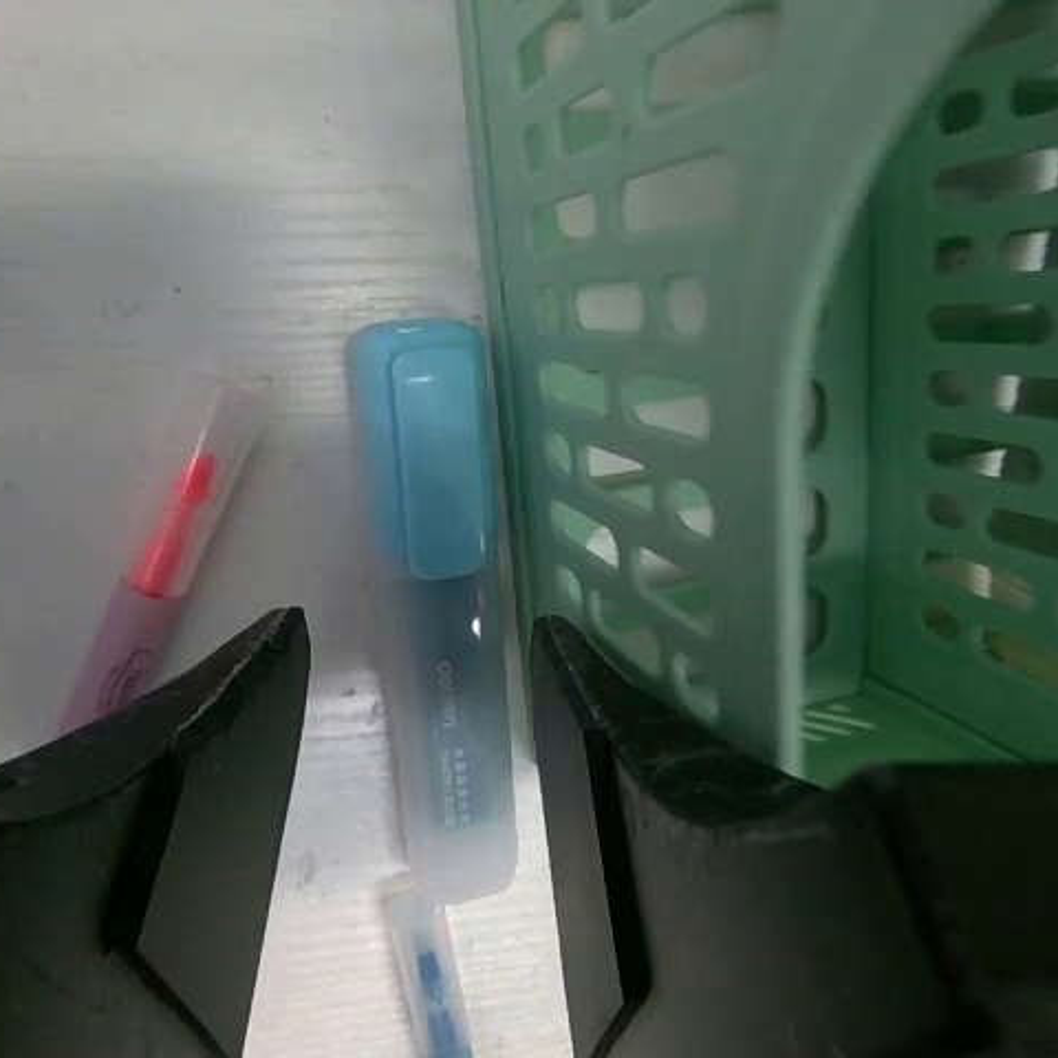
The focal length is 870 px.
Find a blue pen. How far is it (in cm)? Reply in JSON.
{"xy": [422, 995], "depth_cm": 19.7}
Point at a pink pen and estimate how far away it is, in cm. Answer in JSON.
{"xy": [166, 574], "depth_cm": 15.4}
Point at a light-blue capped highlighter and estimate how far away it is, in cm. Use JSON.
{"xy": [444, 532], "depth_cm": 15.7}
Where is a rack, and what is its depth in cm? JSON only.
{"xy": [728, 355], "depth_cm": 9.3}
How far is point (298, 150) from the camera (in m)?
0.148
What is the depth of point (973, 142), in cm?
14.9
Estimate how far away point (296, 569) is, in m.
0.166
